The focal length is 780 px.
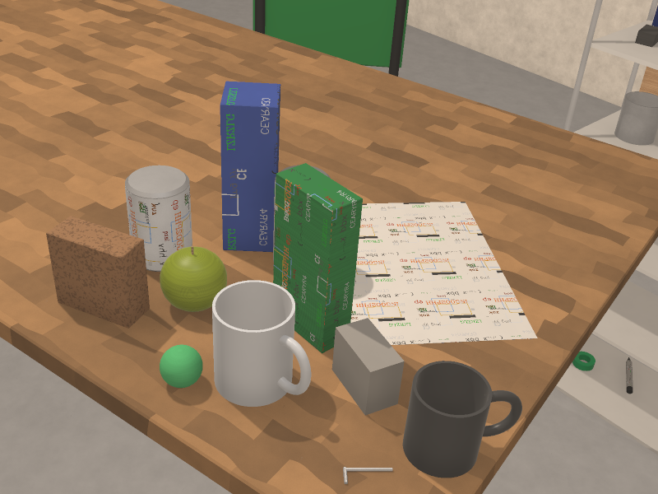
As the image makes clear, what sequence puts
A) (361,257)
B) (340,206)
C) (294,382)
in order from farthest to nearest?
(361,257) > (294,382) > (340,206)

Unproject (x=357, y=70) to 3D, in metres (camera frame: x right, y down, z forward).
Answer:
(0.055, -0.342, 1.516)

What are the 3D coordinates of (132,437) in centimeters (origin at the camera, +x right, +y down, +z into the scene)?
(-45.4, 44.1, 181.3)

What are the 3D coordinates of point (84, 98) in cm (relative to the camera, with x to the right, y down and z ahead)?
(-41.8, -25.4, 133.7)

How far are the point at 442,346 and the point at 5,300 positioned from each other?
49.4 cm

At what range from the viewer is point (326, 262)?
0.78m

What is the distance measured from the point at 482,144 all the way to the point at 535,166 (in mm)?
99

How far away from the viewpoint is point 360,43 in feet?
7.12

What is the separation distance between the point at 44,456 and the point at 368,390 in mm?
1250

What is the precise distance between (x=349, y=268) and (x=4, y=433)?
1322 millimetres

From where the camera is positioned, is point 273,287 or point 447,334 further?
point 447,334

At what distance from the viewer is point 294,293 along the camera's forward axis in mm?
846

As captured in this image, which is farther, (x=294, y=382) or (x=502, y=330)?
(x=502, y=330)

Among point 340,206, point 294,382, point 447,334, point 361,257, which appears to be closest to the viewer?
point 340,206

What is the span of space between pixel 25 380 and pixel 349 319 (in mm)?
1364

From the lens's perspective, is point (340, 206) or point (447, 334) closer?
point (340, 206)

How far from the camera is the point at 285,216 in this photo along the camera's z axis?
2.645ft

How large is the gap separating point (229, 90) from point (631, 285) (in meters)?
1.47

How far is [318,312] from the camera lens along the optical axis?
820 mm

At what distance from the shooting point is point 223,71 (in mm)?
1472

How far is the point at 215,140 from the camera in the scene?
4.065 ft

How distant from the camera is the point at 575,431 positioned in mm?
1912

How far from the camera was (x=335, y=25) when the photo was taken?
7.036 ft
